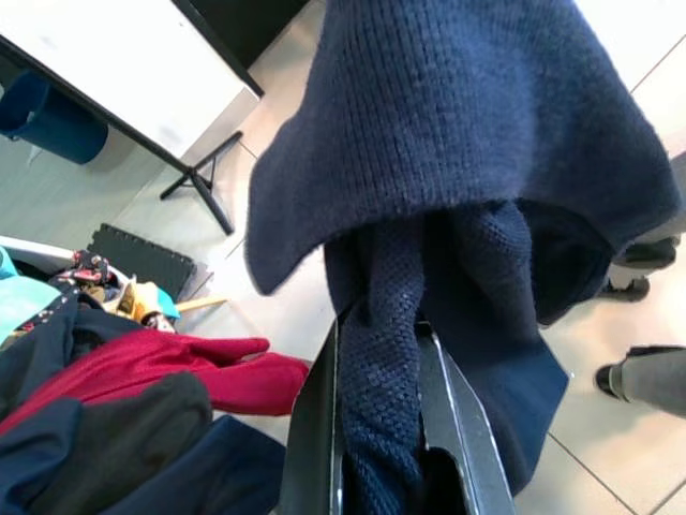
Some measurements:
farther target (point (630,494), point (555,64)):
Point (630,494).
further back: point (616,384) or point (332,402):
Point (616,384).
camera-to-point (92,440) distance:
299 mm.
